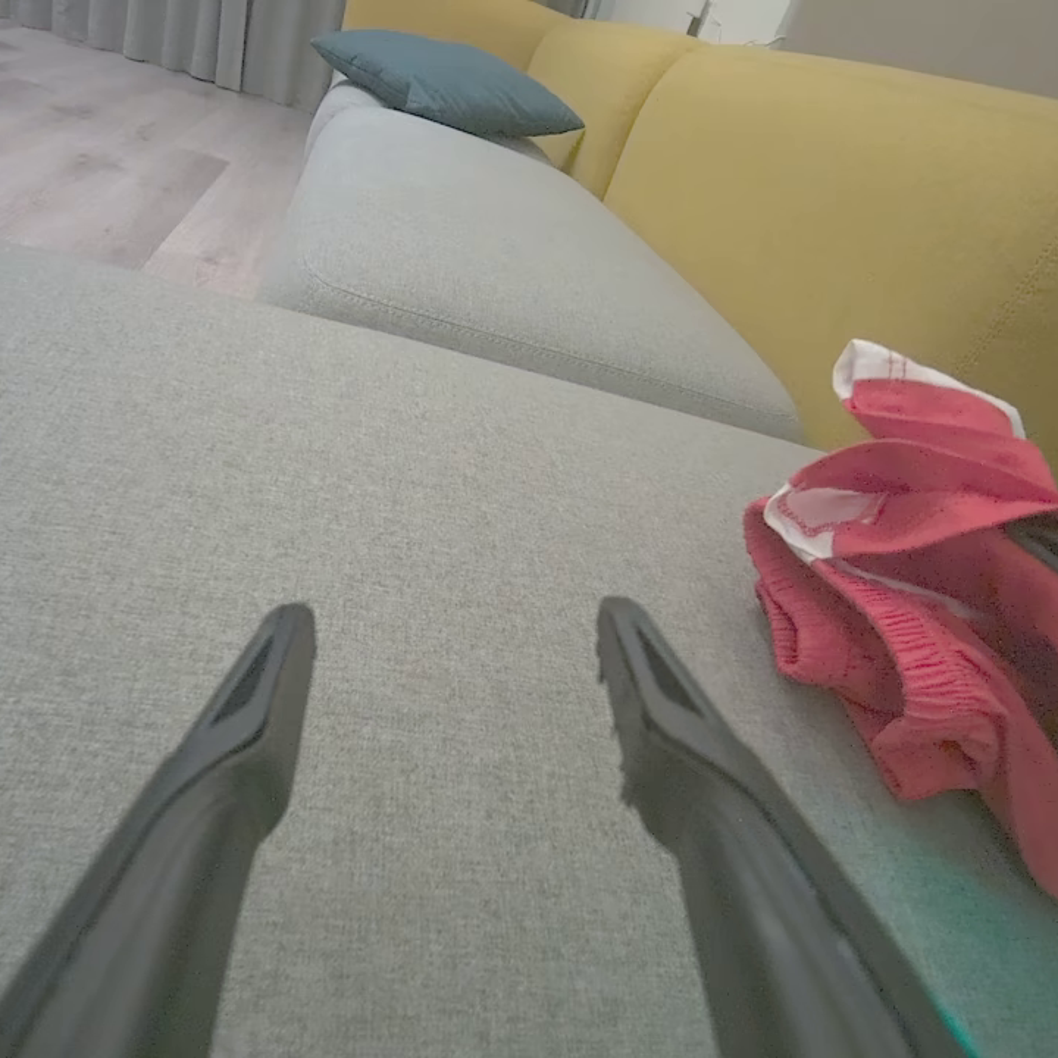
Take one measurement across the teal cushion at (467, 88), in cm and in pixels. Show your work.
Real span ~ 67.3 cm
Endpoints: (313, 39), (584, 126)
Apparent span = sqrt((584 - 313)**2 + (126 - 39)**2) = 285 px
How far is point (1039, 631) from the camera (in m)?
0.213
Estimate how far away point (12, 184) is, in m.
1.473
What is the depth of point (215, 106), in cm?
275.4
